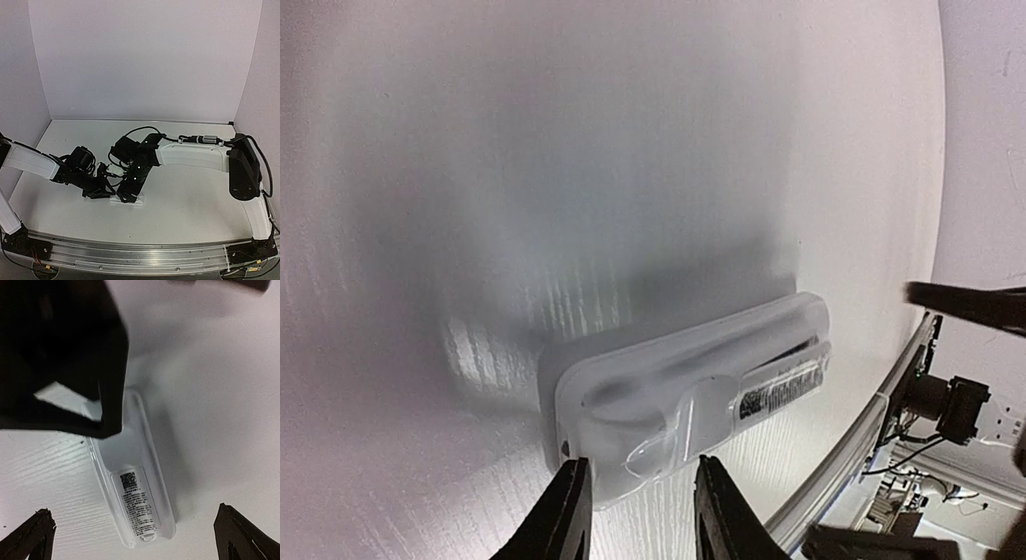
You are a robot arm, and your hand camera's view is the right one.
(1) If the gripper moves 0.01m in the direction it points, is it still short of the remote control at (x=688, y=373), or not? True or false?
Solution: true
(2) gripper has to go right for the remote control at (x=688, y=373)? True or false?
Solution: true
